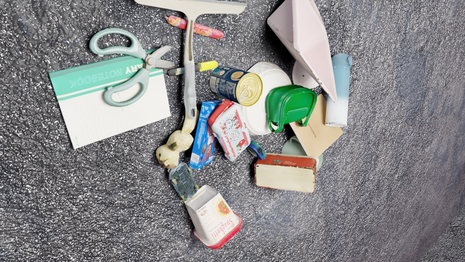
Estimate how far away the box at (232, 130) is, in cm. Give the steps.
Edges: (219, 105), (242, 151)
Actual size across the line of sight ~ 12.6 cm
Size in the image = sqrt((242 - 219)**2 + (151 - 105)**2) = 51 px
Focal length ~ 330 px
Distance = focal length * actual size / size in the image = 330 * 12.6 / 51 = 81.5 cm
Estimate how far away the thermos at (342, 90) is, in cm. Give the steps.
Edges: (341, 53), (335, 126)
Actual size across the line of sight ~ 22.4 cm
Size in the image = sqrt((341 - 335)**2 + (126 - 53)**2) = 73 px
Distance = focal length * actual size / size in the image = 330 * 22.4 / 73 = 101.3 cm
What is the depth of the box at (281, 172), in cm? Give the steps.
Edges: (254, 168), (315, 175)
Actual size across the line of sight ~ 17.4 cm
Size in the image = sqrt((315 - 254)**2 + (175 - 168)**2) = 61 px
Distance = focal length * actual size / size in the image = 330 * 17.4 / 61 = 94.1 cm
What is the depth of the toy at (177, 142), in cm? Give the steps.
Edges: (199, 111), (158, 162)
Actual size across the line of sight ~ 14.6 cm
Size in the image = sqrt((199 - 158)**2 + (162 - 111)**2) = 65 px
Distance = focal length * actual size / size in the image = 330 * 14.6 / 65 = 74.1 cm
